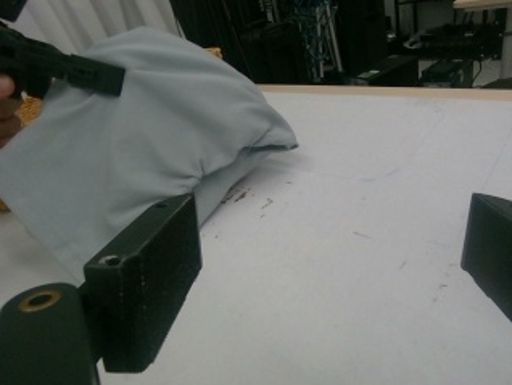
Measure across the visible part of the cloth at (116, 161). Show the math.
Actual span ≈ 21.5 cm
Edges: (32, 234), (228, 66)
Apparent span = √((228 - 32)² + (234 - 66)²) = 258 px
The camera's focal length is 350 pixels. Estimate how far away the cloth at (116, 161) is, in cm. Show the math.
Distance from the camera = focal length · actual span / apparent span = 350 · 21.5 / 258 = 29.2 cm
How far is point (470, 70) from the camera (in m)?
1.56
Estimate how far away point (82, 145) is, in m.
0.28
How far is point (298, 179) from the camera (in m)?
0.34
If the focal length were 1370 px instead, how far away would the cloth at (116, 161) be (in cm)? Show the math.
Distance from the camera = focal length · actual span / apparent span = 1370 · 21.5 / 258 = 114.2 cm
